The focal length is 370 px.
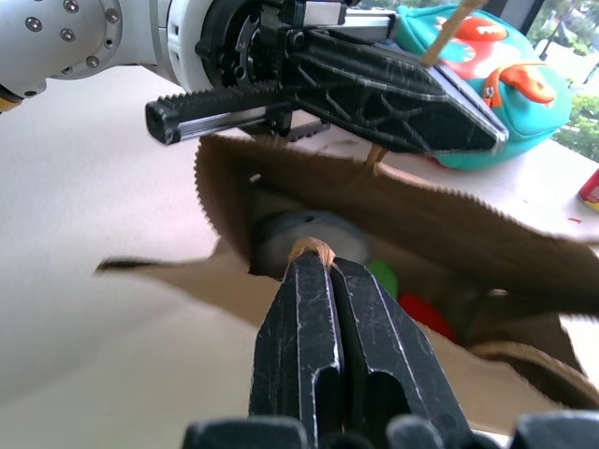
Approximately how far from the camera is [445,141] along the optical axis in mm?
106

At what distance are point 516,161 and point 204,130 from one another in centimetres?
50.4

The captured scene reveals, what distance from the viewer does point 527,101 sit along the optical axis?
0.41 metres

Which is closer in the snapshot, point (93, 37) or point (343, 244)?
point (93, 37)

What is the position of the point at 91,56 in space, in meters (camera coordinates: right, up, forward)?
(-0.089, 0.074, 0.159)

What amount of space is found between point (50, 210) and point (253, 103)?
0.897 feet

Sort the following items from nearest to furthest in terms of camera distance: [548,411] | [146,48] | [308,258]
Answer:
1. [308,258]
2. [548,411]
3. [146,48]

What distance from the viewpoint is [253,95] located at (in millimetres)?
131

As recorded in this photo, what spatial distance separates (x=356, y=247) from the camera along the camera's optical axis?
208 millimetres

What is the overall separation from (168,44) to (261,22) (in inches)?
1.84

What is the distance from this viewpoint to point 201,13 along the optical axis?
0.14 metres

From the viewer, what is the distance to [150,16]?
15.7cm

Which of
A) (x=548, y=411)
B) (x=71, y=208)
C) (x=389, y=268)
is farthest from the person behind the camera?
(x=71, y=208)

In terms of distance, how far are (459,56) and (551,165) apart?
8.21 inches

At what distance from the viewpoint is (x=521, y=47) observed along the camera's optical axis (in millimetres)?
476

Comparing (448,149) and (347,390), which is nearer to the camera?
(347,390)

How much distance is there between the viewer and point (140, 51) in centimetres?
16.7

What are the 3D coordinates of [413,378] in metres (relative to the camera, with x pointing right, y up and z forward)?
(0.018, -0.023, 0.057)

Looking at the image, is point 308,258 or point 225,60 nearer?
point 308,258

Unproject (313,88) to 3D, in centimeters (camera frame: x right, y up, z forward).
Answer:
(0.6, 4.8, 12.9)

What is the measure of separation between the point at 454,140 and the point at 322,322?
0.229ft

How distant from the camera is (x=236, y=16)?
0.14m
